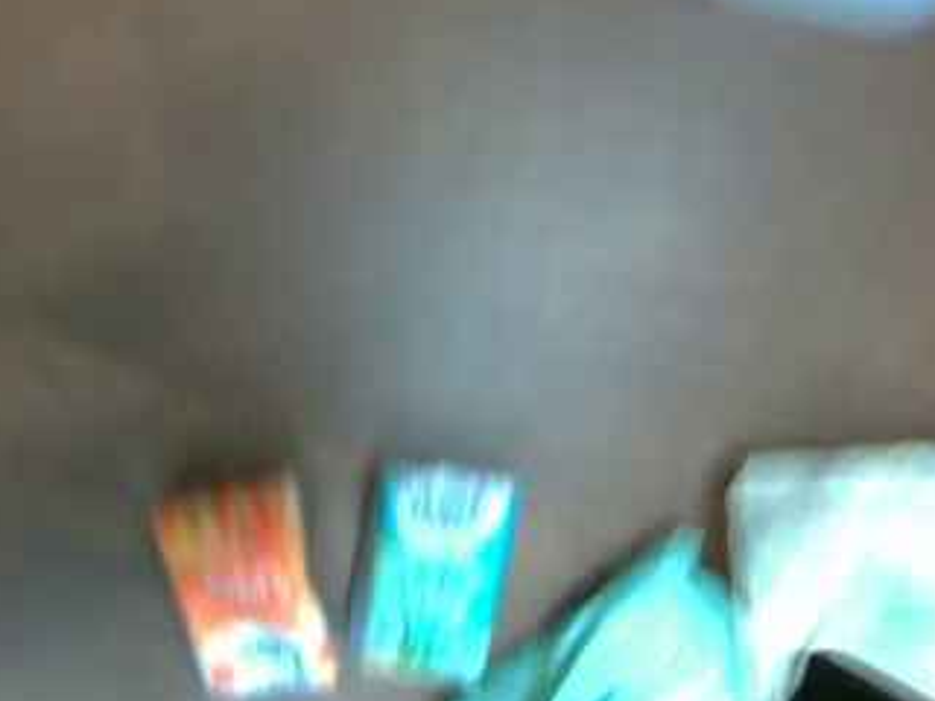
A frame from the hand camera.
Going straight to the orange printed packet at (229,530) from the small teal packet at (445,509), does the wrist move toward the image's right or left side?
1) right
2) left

2

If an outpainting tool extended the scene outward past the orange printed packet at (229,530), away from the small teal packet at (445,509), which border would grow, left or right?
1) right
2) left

2

